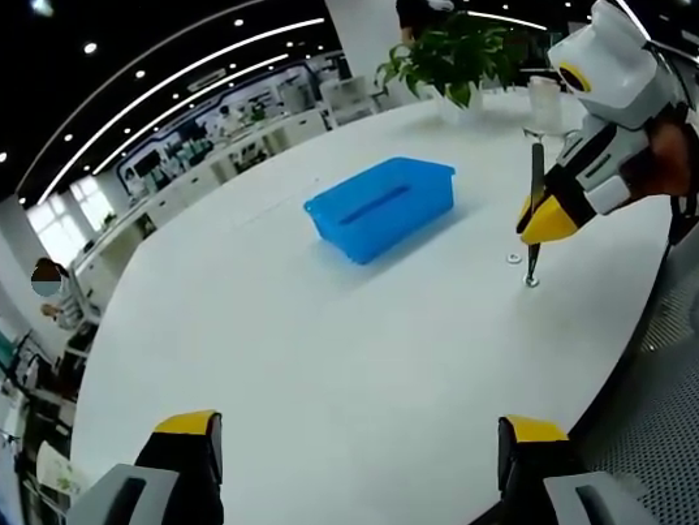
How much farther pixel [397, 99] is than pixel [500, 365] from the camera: 2313 millimeters.
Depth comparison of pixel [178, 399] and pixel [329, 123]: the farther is pixel [329, 123].
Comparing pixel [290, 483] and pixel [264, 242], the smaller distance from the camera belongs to pixel [290, 483].
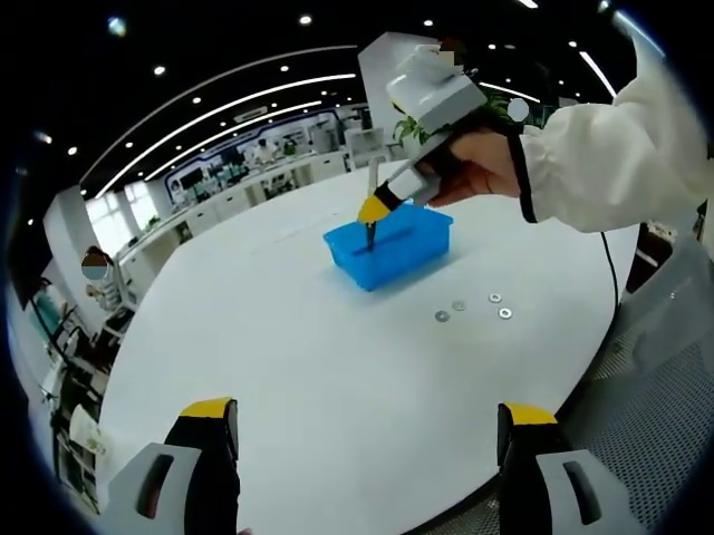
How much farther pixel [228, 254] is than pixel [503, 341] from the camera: 328 millimeters.
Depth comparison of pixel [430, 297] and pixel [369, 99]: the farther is pixel [369, 99].
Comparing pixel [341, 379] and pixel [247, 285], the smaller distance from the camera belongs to pixel [341, 379].
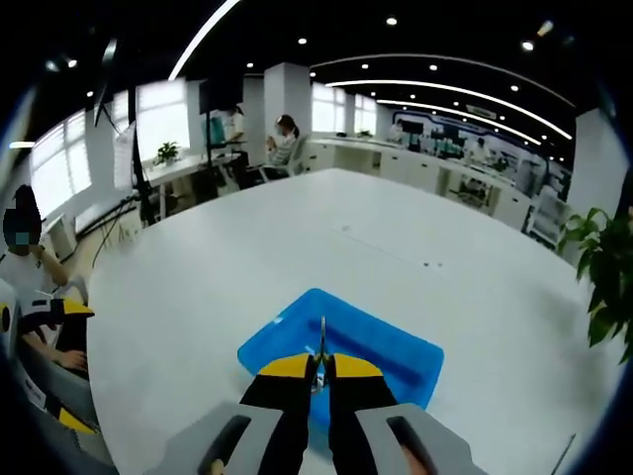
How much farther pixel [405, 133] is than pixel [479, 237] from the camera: 3881 millimeters.
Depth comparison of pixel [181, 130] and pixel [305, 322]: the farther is pixel [181, 130].
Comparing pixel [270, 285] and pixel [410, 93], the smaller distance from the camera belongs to pixel [270, 285].
